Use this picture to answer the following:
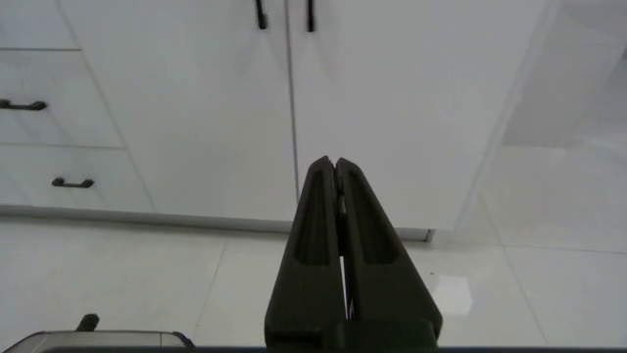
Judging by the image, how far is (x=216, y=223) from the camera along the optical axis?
36.67 inches

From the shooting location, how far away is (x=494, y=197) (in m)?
1.004

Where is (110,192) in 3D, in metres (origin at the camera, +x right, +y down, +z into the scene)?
(-0.523, 0.034, 0.828)

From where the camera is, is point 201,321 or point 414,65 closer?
point 414,65

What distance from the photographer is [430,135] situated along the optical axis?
2.107ft

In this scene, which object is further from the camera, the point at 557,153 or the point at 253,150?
the point at 557,153

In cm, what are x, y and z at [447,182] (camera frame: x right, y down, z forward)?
(30.4, 0.8, 71.6)

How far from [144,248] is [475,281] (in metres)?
0.892

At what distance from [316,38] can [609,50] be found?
1.121 metres

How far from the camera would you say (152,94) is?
63.4cm

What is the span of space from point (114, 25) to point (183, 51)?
124mm

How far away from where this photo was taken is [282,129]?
65.8cm

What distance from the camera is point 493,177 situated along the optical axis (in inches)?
41.89

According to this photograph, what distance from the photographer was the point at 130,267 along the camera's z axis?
2.816 ft

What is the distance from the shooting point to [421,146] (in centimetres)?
66.0

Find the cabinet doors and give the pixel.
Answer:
(393, 98)

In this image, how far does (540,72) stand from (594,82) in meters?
0.197

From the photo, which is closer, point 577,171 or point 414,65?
point 414,65

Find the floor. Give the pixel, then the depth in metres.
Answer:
(147, 275), 0.840 metres
